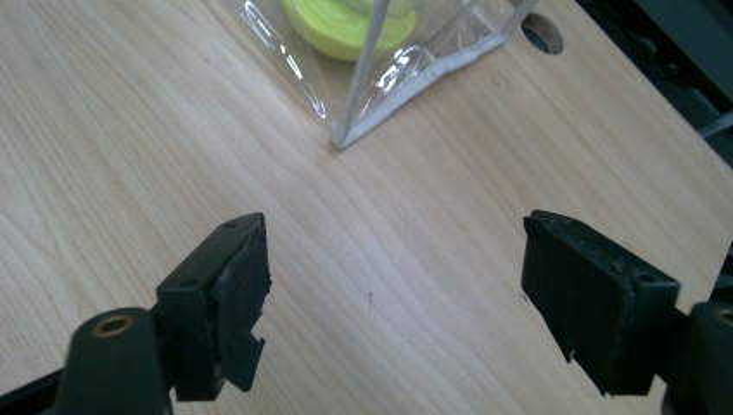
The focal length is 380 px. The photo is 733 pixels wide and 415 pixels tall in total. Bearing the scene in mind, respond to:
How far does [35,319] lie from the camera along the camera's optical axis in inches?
6.06

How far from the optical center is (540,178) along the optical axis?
277 mm

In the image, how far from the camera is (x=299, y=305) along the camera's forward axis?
19.0cm

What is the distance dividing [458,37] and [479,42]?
1.7 centimetres

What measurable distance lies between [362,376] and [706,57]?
5.688 feet

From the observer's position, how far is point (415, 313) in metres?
0.21

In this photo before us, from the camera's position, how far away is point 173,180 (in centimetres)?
19.0

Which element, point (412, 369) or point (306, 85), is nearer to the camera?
point (412, 369)

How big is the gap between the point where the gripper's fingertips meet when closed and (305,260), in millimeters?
98

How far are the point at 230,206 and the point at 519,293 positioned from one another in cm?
18.1

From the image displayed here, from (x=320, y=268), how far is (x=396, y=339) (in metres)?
0.06

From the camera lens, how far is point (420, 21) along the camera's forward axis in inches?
11.47

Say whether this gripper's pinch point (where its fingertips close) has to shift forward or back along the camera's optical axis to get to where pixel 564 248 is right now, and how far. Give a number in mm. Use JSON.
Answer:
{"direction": "back", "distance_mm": 33}

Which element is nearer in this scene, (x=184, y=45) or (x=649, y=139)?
(x=184, y=45)

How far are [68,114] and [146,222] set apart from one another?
0.220 ft

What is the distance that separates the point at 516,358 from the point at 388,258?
9.7 cm

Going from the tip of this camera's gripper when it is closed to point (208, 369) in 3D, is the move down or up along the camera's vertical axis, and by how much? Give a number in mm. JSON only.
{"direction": "down", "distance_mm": 22}

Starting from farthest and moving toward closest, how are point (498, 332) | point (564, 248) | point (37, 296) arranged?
point (498, 332), point (37, 296), point (564, 248)

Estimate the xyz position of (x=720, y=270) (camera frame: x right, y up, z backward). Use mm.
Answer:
(292, -52, -308)

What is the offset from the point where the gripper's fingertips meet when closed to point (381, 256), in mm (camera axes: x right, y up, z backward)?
(0, -22, -101)

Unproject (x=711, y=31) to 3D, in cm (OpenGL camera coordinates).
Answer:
(115.3, 58.5, -125.1)

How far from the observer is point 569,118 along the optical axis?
313 millimetres

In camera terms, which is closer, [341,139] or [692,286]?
[341,139]

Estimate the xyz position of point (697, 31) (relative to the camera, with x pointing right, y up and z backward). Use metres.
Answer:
(1.131, 0.598, -1.276)

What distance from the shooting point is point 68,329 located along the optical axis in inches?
6.15

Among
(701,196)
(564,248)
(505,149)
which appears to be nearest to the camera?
(564,248)

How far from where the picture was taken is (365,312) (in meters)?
0.20
